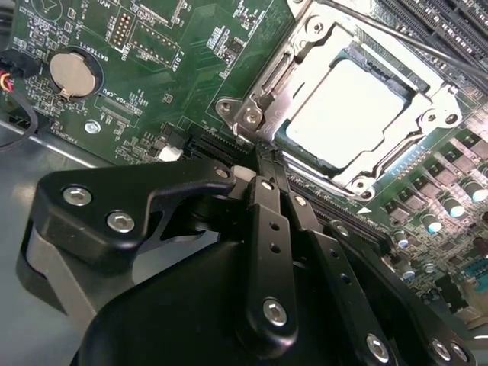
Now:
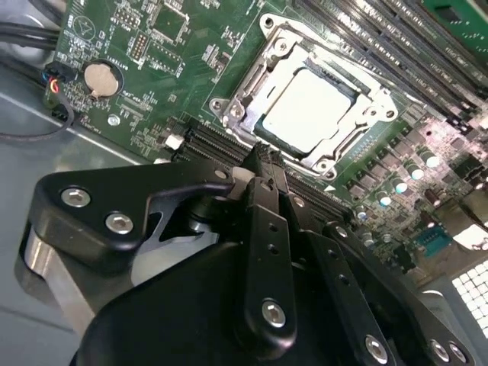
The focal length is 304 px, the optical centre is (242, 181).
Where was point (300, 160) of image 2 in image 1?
[330, 177]
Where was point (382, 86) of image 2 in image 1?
[445, 82]
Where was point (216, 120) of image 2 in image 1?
[224, 127]
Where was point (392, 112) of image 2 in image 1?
[454, 116]
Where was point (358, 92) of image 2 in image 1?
[415, 91]
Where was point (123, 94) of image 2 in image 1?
[104, 93]
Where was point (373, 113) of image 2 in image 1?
[431, 118]
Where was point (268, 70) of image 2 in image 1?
[295, 61]
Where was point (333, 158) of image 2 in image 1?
[373, 175]
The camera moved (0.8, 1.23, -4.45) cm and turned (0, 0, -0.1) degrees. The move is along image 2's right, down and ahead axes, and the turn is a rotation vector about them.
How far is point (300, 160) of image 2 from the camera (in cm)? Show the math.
Same point in image 1: (330, 177)
Lens distortion: small
Without the rotation = (330, 177) rotated by (0, 0, 0.1) degrees = (330, 177)
Disparity in x = 330 - 300 = 30 px
Pixels from centre = 330 - 242 = 88 px
Depth = (focal length · move right - pixels from centre · move ahead) / disparity = (304 · 0.8 - 88 · (-4.45)) / 30 = (243.2 - (-391.6)) / 30 = 634.8 / 30 = 21.2 cm
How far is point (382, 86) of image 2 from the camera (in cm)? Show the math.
Same point in image 1: (445, 82)
Lens distortion: small
Without the rotation = (445, 82) rotated by (0, 0, 0.1) degrees = (445, 82)
Disparity in x = 445 - 382 = 63 px
Pixels from centre = 445 - 242 = 203 px
Depth = (focal length · move right - pixels from centre · move ahead) / disparity = (304 · 0.8 - 203 · (-4.45)) / 63 = (243.2 - (-903.35)) / 63 = 1146.55 / 63 = 18.2 cm
